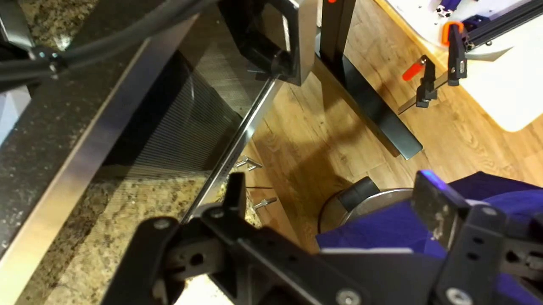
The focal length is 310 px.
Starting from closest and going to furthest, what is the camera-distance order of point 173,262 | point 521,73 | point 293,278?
point 293,278 → point 173,262 → point 521,73

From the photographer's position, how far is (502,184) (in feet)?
1.556

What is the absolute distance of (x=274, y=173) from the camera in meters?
1.268

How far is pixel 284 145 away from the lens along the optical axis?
1.281 meters

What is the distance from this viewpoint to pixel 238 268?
0.096m

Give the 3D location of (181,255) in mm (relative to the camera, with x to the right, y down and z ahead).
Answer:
(-32, 36, 109)

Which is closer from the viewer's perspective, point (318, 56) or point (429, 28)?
point (429, 28)

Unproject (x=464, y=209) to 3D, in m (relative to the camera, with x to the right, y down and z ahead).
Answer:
(0.076, 0.023, 0.125)

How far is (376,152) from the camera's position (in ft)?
4.078

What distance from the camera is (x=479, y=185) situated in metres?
0.508

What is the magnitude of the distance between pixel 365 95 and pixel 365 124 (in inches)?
4.78

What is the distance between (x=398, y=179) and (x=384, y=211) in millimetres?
728

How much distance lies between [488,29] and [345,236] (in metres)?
0.406

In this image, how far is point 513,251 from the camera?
11.1 cm

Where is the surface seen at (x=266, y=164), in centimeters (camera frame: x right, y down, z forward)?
(-2.8, 4.5, 127.5)

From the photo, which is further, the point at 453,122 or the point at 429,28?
the point at 453,122

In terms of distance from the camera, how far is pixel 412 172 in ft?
4.004

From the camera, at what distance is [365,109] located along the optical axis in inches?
46.93

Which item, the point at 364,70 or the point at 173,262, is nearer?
the point at 173,262

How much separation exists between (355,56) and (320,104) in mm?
246

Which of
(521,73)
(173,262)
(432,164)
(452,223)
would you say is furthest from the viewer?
(432,164)

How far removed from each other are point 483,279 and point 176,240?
0.089 meters

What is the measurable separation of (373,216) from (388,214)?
2.6cm
